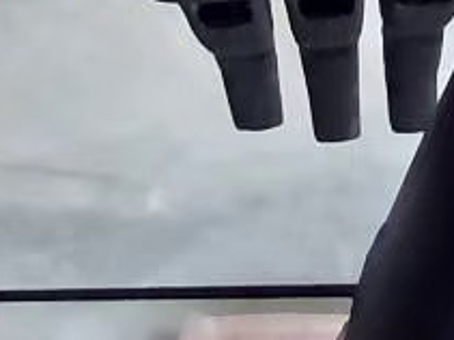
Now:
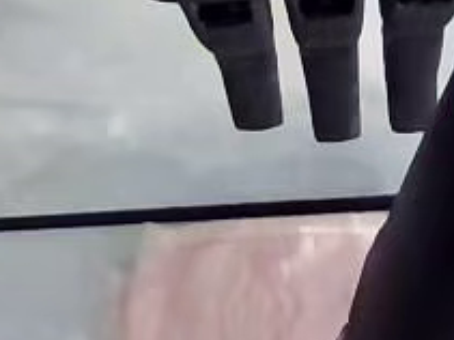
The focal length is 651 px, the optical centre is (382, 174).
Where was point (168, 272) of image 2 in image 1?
out of view
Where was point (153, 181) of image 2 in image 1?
[192, 258]
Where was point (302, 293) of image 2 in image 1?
out of view
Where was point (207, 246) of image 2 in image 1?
out of view
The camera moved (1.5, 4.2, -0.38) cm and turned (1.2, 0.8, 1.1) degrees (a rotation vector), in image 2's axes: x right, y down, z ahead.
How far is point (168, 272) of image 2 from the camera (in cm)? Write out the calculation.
Same point in image 1: out of view, so can't triangulate
Estimated depth ≈ 24.2 cm
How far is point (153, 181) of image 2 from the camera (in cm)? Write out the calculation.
Same point in image 1: (192, 258)
Lens distortion: small
With the camera's turn undone = (192, 258) rotated by (-1.2, -0.8, -1.1) degrees = (183, 276)
Shift in y = 276 − 181 = 95 px
Pixels from centre = 276 − 174 = 102 px
Depth = (focal length × move down − pixels from centre × move ahead) / shift = (651 × 4.2 − 102 × (-0.38)) / 95 = (2734.2 − (-38.76)) / 95 = 2772.96 / 95 = 29.2 cm
